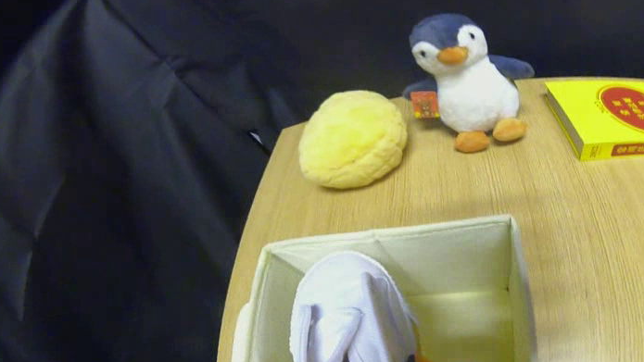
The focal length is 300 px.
What is the depth value of the white canvas shoe at <347, 318>? [cm]
Answer: 12.3
distance from camera to the yellow book at <625, 118>? [cm]
Answer: 26.6
Estimate how far from the lens the pale wooden bench at <629, 262> is. [cm]
Answer: 19.0
How far is the open cream fabric storage box at <388, 243> from where the picture was taken? [cm]
Answer: 20.4
